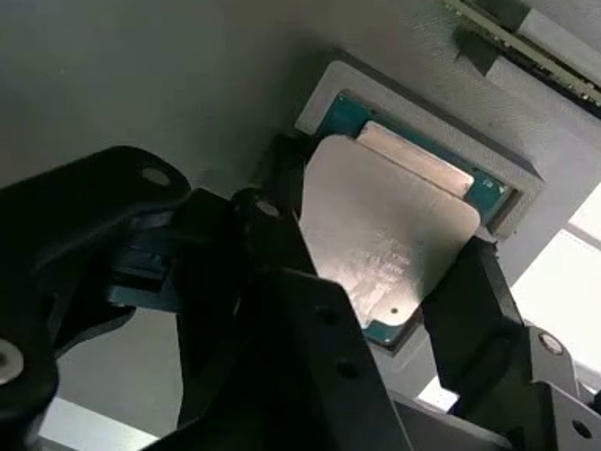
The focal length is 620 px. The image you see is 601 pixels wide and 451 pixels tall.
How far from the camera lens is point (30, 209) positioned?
0.286 ft

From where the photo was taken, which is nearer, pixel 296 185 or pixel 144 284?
pixel 144 284

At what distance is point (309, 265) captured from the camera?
0.100 meters

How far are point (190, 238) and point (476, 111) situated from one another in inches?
3.04

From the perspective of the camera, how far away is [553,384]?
104 mm

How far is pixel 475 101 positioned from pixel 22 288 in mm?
107

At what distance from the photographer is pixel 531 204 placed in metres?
0.142

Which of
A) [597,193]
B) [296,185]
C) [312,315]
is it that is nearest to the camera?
[312,315]

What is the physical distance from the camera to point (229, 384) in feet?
0.286

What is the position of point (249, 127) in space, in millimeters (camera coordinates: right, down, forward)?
(-12, -23, 150)

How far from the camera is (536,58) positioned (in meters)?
0.116

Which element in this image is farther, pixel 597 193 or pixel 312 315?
pixel 597 193

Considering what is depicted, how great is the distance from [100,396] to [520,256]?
13.2cm

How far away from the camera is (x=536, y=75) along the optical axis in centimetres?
11.8

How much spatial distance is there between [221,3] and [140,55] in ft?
0.074

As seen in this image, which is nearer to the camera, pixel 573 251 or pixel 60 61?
pixel 60 61

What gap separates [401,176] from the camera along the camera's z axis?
137 millimetres

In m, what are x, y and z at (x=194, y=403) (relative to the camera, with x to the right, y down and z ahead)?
(-0.016, 0.027, 0.094)

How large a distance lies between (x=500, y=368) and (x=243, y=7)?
3.67 inches

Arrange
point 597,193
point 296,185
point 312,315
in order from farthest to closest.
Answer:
point 597,193 > point 296,185 > point 312,315

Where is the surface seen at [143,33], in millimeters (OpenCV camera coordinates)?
(-35, -43, 141)

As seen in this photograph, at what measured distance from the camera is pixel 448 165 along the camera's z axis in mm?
139
